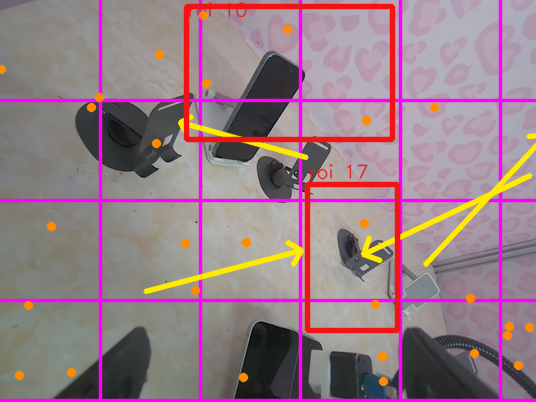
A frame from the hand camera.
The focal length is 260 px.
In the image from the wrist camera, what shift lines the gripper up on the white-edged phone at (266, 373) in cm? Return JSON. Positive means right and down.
{"right_cm": -0.7, "down_cm": 22.7}

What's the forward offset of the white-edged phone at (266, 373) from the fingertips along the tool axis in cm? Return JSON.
{"answer_cm": 12.5}

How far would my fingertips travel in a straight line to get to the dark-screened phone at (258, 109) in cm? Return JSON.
{"answer_cm": 28.5}

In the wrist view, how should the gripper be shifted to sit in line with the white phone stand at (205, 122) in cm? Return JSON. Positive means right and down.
{"right_cm": -9.6, "down_cm": -0.4}

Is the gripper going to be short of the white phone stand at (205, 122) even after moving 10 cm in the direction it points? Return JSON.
{"answer": true}

